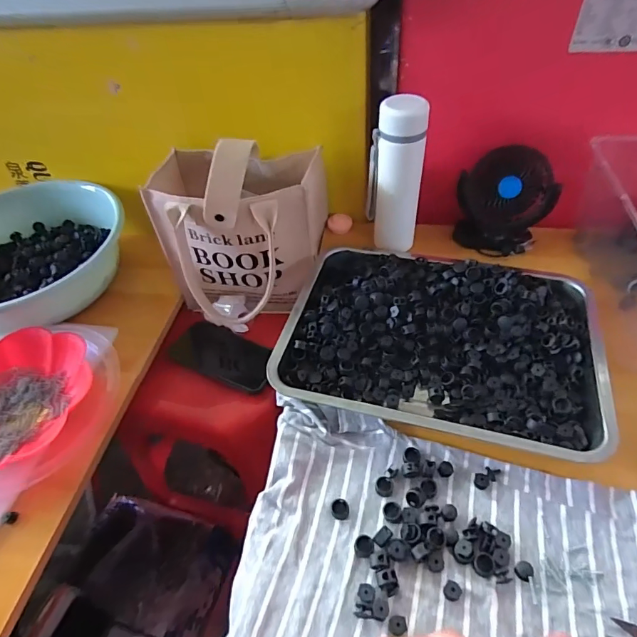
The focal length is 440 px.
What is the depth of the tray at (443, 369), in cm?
51.0
